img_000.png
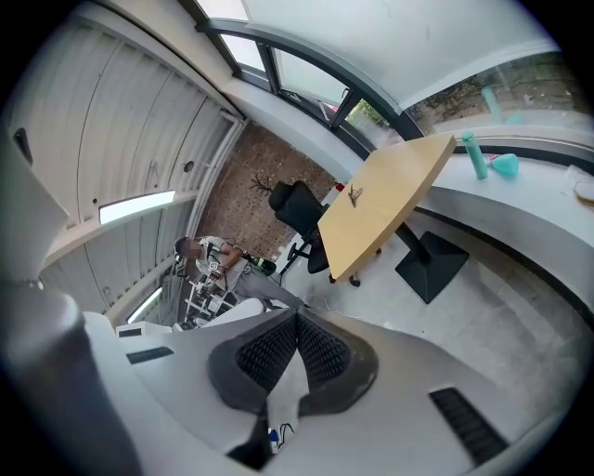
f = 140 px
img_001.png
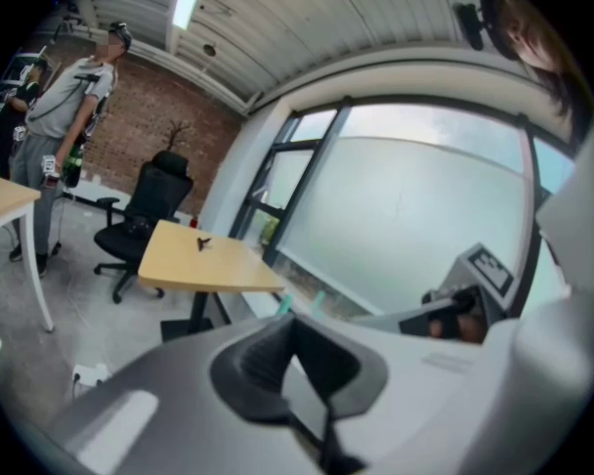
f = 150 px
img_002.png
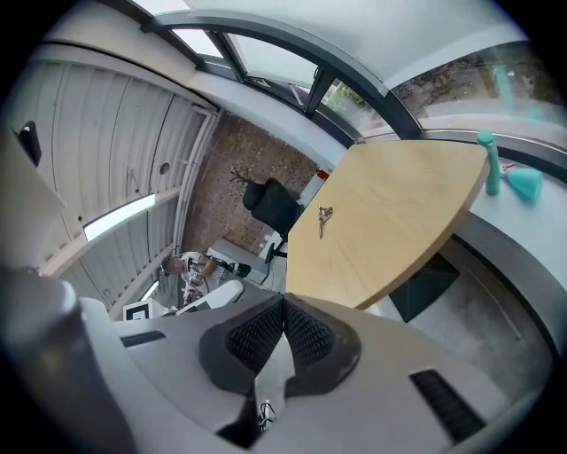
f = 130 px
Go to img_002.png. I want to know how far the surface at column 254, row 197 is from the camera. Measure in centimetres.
129
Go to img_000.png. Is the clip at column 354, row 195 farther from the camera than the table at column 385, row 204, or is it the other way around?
clip
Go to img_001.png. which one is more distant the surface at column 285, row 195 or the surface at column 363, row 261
surface at column 285, row 195
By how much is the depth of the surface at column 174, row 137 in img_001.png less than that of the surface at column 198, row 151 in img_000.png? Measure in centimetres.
47
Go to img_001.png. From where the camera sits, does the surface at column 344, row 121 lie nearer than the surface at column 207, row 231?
Yes.
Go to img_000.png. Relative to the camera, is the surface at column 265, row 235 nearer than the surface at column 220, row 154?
No.
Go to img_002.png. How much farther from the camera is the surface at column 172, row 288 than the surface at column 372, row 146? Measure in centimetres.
355
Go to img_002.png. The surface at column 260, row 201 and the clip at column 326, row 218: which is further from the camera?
surface at column 260, row 201
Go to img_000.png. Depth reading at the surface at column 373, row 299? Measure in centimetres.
103
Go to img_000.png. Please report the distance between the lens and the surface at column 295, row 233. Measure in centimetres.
322
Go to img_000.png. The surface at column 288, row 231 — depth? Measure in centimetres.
320
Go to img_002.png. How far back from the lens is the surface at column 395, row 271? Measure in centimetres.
17
